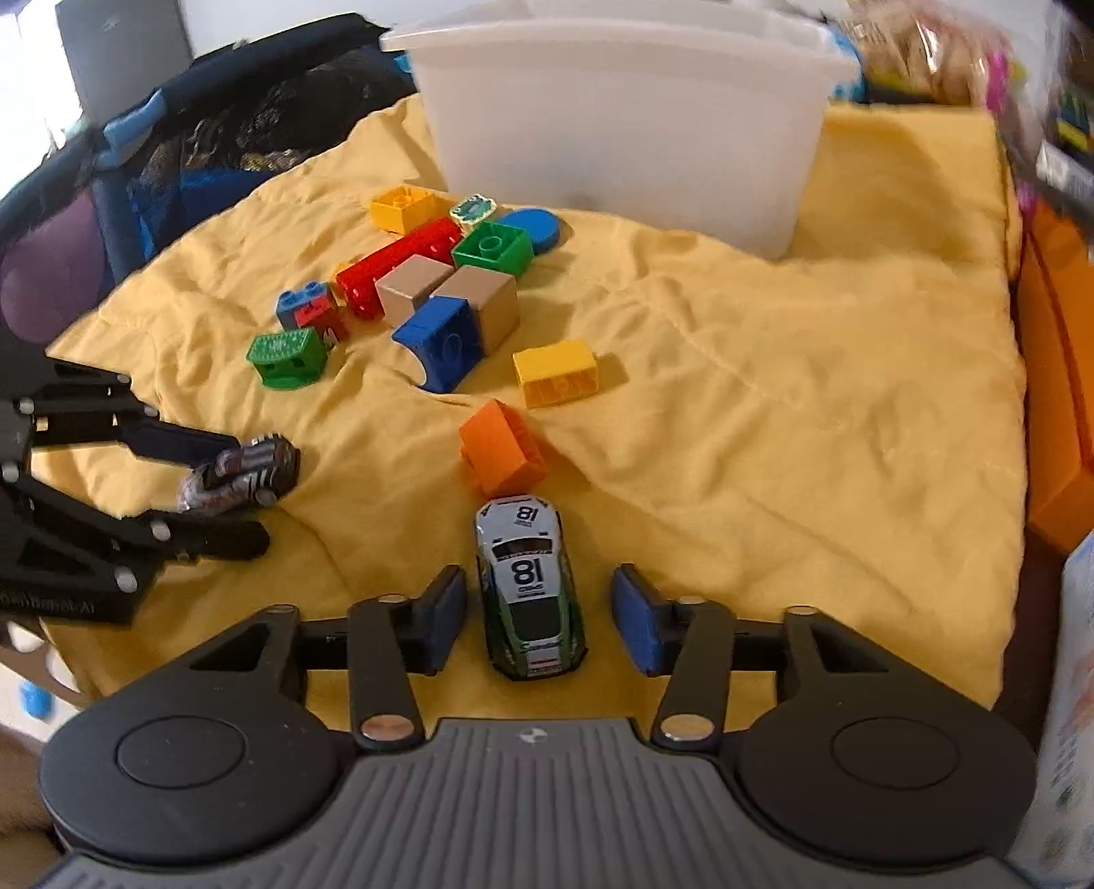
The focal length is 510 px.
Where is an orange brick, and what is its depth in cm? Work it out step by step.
Pixel: (503, 448)
Edge pixels: (479, 410), (524, 493)
Size in pixels = sqrt((524 - 479)**2 + (493 - 410)**2) = 94 px
Actual size ~ 3.5 cm
Distance = focal length * actual size / size in pixels = 510 * 3.5 / 94 = 19.0 cm
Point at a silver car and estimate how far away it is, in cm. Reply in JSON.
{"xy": [240, 472], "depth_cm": 17.4}
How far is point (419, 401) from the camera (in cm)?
21.1
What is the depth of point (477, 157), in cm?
28.6
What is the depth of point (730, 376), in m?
0.204
